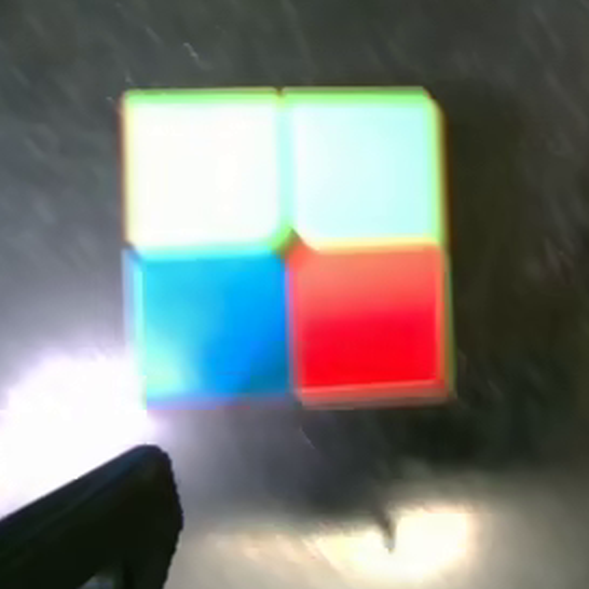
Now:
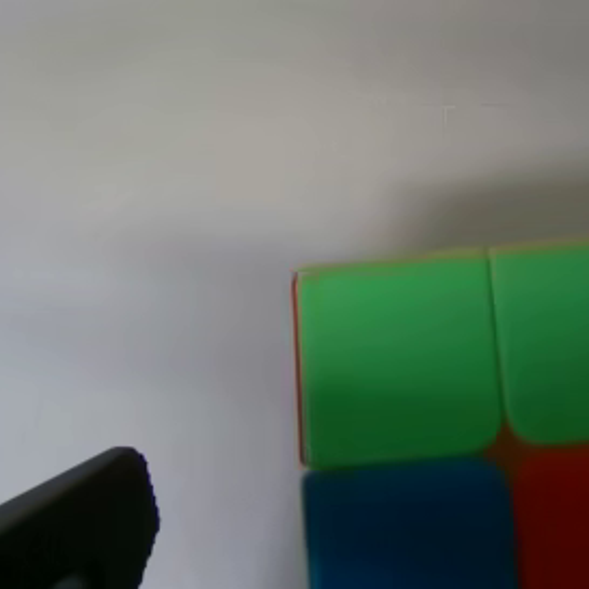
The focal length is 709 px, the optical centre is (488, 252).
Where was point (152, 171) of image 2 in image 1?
out of view
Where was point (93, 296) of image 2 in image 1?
out of view
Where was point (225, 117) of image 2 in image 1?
out of view
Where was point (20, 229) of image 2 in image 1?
out of view
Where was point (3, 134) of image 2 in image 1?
out of view
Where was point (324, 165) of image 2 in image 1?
out of view
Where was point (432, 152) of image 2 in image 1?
out of view
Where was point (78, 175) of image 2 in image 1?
out of view
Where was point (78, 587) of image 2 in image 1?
on the gripper
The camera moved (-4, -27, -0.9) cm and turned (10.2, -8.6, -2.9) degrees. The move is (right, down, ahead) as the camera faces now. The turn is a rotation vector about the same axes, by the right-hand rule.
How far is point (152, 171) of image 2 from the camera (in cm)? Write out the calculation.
In image 1: out of view, so can't triangulate
Estimated depth ~ 15.2 cm
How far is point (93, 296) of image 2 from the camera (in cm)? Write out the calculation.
In image 1: out of view, so can't triangulate
Estimated depth ~ 14.7 cm
